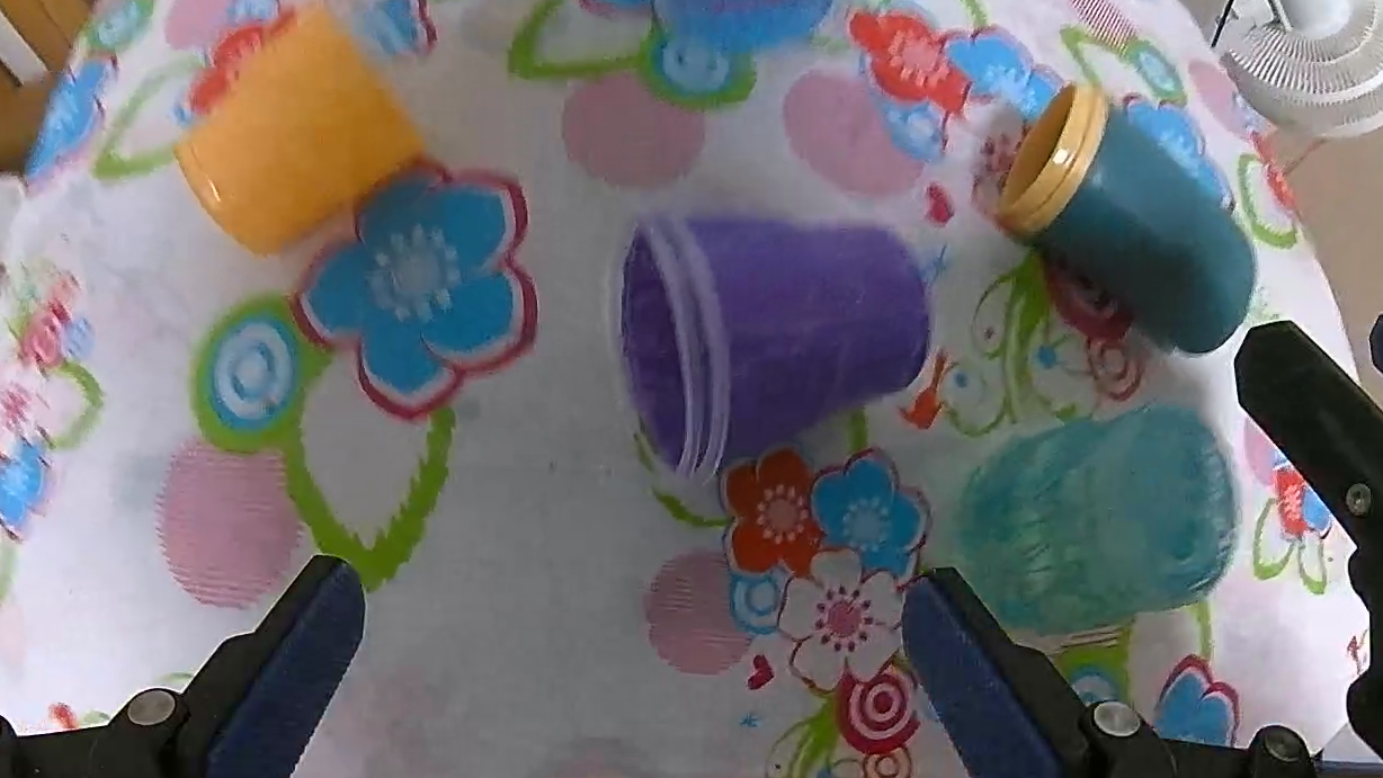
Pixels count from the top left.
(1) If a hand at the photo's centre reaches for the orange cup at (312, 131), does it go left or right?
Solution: left
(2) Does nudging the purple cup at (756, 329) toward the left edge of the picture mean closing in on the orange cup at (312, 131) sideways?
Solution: yes
